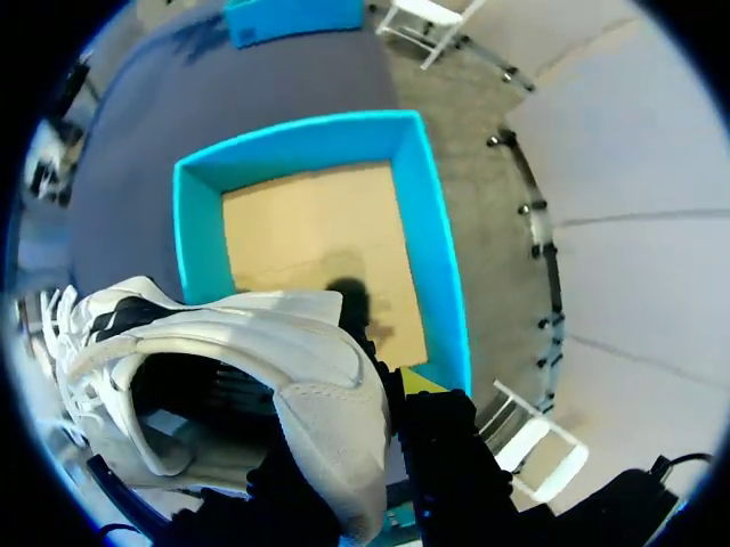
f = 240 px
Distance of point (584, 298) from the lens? 1.132 meters
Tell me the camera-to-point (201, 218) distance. 0.241 meters
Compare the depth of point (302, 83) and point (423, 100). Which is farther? point (423, 100)
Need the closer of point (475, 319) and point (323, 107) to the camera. point (323, 107)
